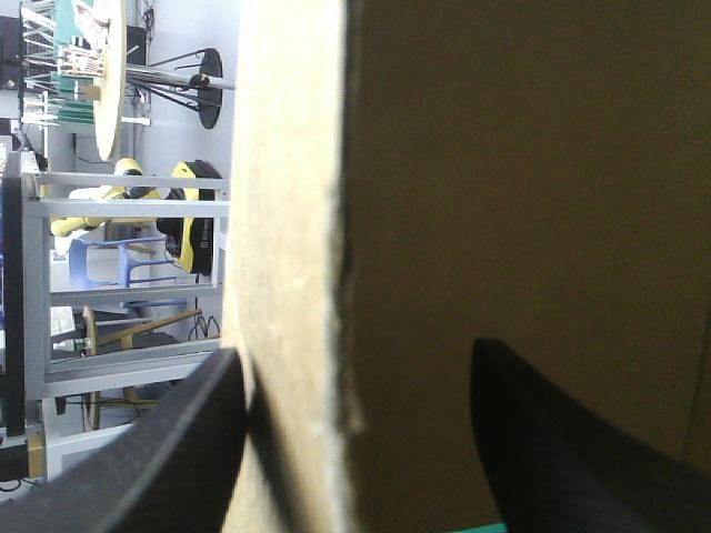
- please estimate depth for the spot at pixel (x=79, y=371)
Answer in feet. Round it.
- 7 feet.
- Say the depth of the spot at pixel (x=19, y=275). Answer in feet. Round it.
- 6 feet.
